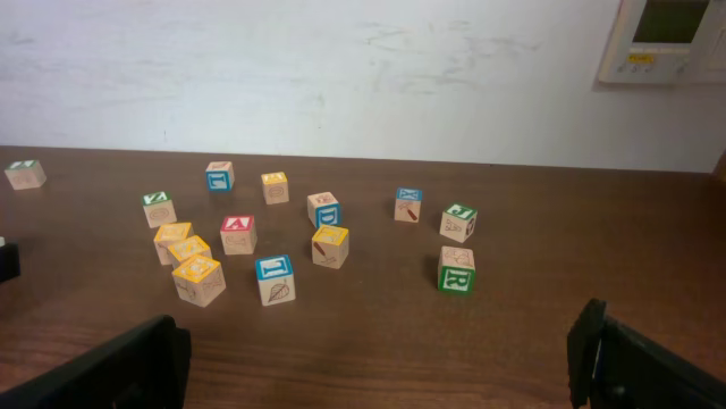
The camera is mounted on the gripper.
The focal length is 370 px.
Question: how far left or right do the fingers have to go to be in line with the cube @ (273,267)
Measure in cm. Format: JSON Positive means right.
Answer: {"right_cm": -7.8}

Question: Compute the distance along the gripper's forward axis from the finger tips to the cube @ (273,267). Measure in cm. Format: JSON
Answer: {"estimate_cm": 20.3}

